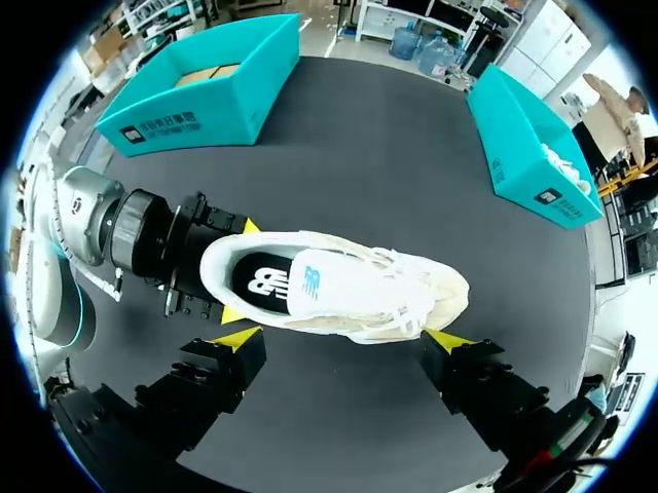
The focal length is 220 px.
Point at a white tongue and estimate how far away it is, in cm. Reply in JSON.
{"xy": [327, 281], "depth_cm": 17.3}
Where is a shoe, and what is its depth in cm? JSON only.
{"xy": [304, 281], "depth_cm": 17.2}
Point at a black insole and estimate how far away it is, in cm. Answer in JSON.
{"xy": [259, 277], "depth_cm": 21.6}
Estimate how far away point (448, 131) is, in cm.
34.2
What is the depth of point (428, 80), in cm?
38.1
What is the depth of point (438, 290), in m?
0.206
